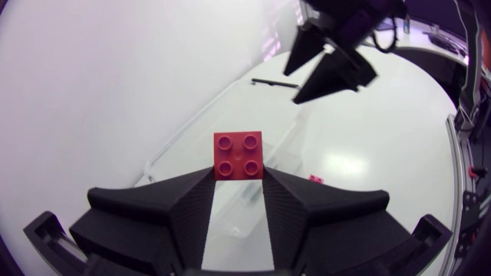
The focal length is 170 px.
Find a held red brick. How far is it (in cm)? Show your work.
Position in the image: (238, 156)
Edges: (213, 156), (262, 155)
Apparent size = sqrt((262 - 213)^2 + (156 - 155)^2) = 49 px
Real size ≈ 2.9 cm
Depth = focal length * real size / apparent size = 170 * 2.9 / 49 = 10.1 cm
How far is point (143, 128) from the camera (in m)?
0.502
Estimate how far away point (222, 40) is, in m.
0.671
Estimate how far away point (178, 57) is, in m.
0.542
